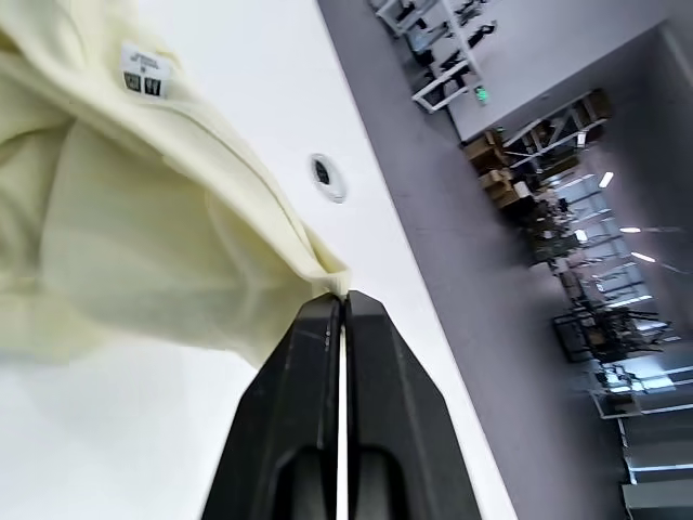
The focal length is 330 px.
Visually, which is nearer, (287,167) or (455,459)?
(455,459)

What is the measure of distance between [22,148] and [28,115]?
1.4 cm

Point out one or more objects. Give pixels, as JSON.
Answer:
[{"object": "white label", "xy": [142, 72]}]

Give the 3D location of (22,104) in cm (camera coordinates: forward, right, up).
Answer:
(13.0, -13.1, 7.0)

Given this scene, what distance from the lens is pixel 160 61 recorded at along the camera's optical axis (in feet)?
0.425

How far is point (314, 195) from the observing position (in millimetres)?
334

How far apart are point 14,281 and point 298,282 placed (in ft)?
0.395

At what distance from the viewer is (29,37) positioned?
11.3 centimetres

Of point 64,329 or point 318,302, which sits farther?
point 64,329

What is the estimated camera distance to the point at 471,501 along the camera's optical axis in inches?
1.94

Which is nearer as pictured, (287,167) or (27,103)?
(27,103)

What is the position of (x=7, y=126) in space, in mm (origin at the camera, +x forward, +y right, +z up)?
(130, -138, 62)

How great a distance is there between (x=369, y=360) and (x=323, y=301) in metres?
0.025

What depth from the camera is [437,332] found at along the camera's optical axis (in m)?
0.429

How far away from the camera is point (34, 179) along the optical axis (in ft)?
0.452

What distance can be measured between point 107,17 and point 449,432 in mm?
193

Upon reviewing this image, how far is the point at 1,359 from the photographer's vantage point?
124 mm

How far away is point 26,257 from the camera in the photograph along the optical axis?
0.133 m
